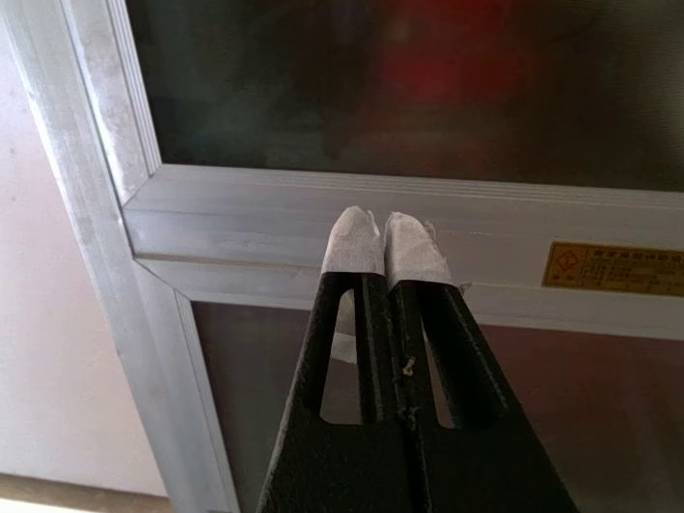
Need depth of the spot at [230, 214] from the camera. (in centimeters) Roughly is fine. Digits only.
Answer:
37
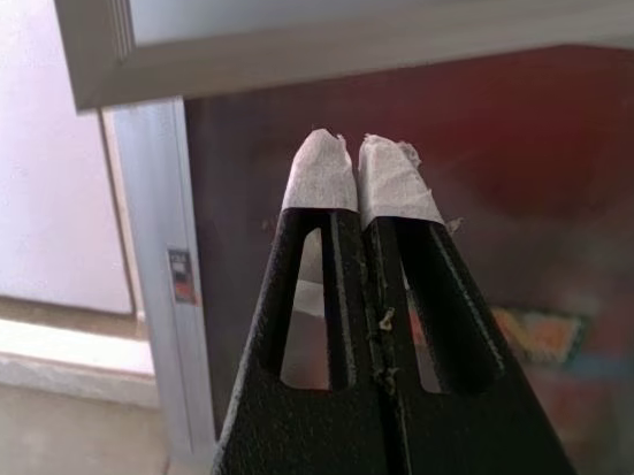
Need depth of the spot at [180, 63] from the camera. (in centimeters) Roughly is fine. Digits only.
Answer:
36
